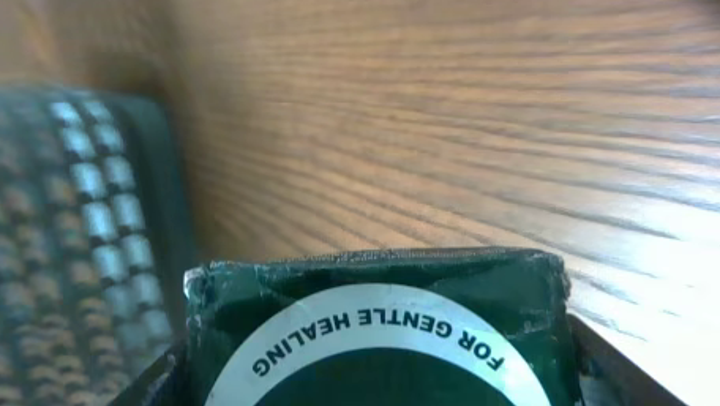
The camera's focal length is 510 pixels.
Work out whether the dark green Zam-Buk box @ <375, 360> or the surface at <518, 142> is the more distant one. -> the surface at <518, 142>
Which is the more distant of the surface at <693, 11> and the surface at <302, 242>? -> the surface at <302, 242>
If you measured straight from the surface at <693, 11> to the surface at <299, 345> with a ruler, what would you get? (in centimeters) Roughly is fine. -> 14 cm
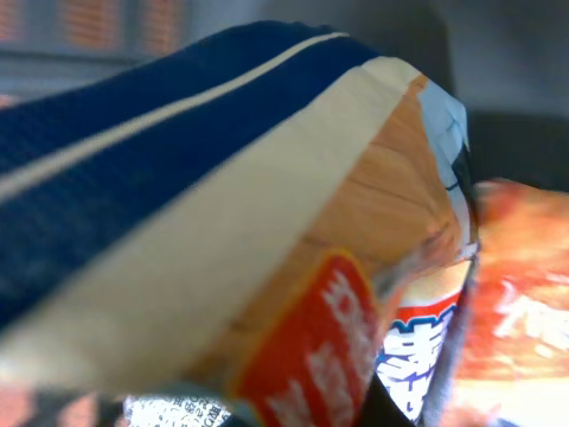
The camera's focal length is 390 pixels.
If you measured straight from the surface at <560, 114> to the surface at <519, 36> with a ruler, what would you get? (in centimeters) Roughly is fine. -> 3 cm
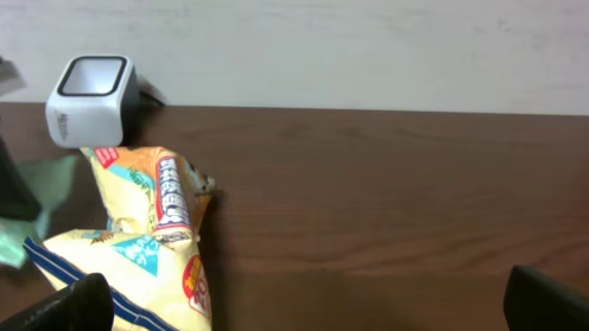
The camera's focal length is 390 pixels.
If you measured straight from the scanner @ <92, 99> to the bag @ <152, 253> with a ruler, what would you get? (in centimeters) Roughly is fine. -> 30 cm
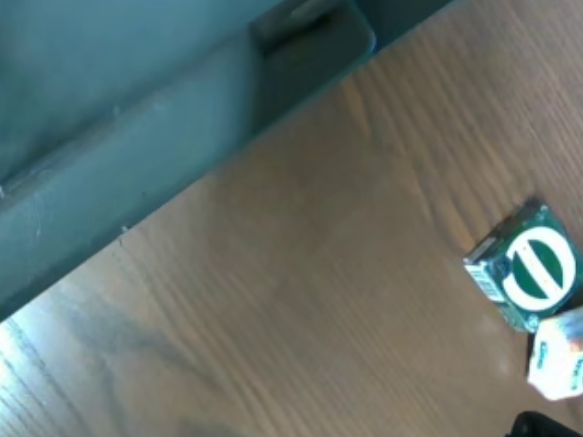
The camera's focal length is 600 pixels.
If you measured straight from the surface at <176, 240> to the green box @ <532, 268> with a ruler, what would you get? (in centimeters) Roughly is fine. -> 24 cm
